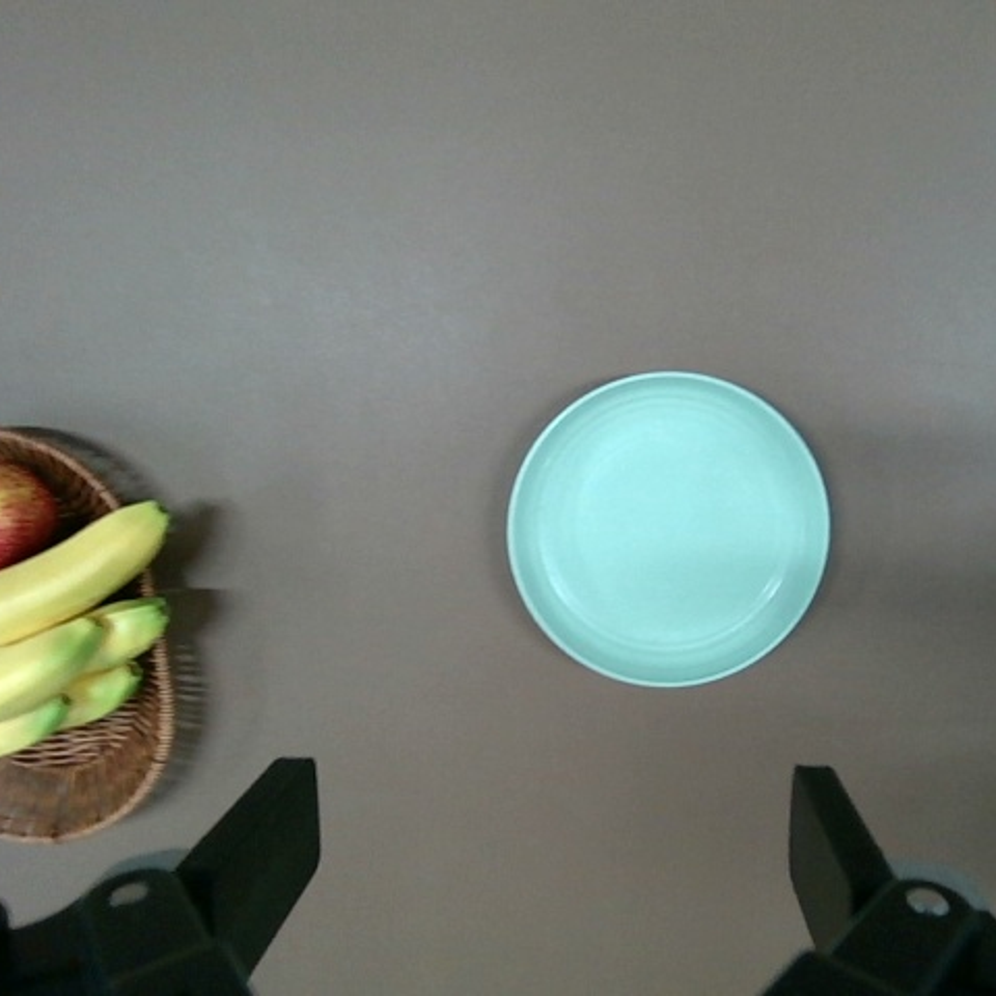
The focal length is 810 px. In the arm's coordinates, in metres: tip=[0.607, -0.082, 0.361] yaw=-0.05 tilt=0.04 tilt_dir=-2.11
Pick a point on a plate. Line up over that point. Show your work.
Plate: pixel (671, 509)
Spot straight below the gripper: (600, 536)
Gap right in the picture: about 0.045 m
Gap up in the picture: about 0.017 m
Picture right, in the arm's axes = (cos(yaw), sin(yaw)) = (cos(-0.05), sin(-0.05)) = (0.999, -0.050)
Picture up, in the arm's axes = (-sin(yaw), cos(yaw)) = (0.050, 0.999)
Move = gap right * picture right + gap up * picture up = 0.045 * (0.999, -0.050) + 0.017 * (0.050, 0.999) = (0.046, 0.015) m
Goal = tip + move = (0.607, -0.082) + (0.046, 0.015) = (0.653, -0.067) m
Length of the move = sqrt(0.046^2 + 0.015^2) = 0.048 m
Already lined up (within 0.02 m)? 0.048 >= 0.02, so no
